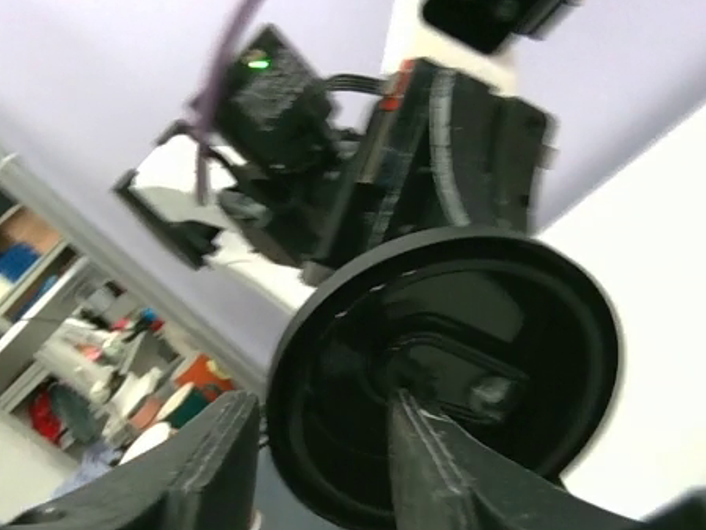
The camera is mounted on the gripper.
need to line the fingers up with the lid at column 447, row 373, which way, left or right? Answer in JSON.
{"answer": "right"}

